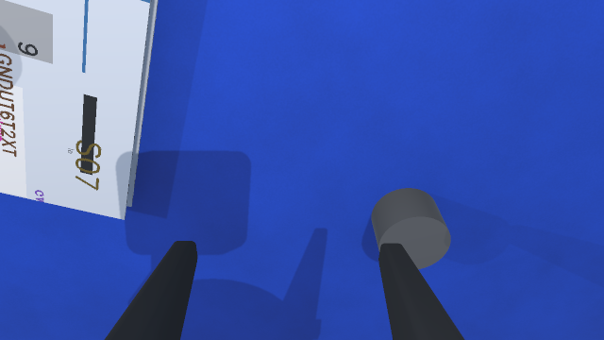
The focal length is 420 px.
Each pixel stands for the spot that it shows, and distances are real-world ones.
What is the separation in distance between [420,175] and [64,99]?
147 millimetres

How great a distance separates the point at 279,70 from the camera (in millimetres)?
159

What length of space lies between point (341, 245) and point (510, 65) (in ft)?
0.359

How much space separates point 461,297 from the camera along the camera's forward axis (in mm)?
230

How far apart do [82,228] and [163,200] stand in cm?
4.4

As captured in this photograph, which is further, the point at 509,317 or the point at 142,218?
the point at 509,317

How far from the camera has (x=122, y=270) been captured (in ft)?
0.704

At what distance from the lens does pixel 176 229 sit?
0.200 meters

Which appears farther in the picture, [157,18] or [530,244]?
[530,244]

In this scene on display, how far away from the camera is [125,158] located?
16.7 cm

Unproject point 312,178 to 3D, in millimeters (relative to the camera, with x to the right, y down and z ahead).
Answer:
(5, 4, 186)

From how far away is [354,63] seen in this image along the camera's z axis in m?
0.158

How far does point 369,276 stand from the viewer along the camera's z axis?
0.722 feet

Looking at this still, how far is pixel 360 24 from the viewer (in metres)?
0.151

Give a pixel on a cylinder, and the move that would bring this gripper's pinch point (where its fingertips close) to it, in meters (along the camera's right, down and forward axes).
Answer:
(411, 225), offset (0.050, 0.001, 0.060)

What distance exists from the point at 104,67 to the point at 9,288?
0.149 meters

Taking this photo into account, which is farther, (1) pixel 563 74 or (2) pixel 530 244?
(2) pixel 530 244

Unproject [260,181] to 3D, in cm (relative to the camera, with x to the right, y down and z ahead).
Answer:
(-1.9, 0.5, 18.7)
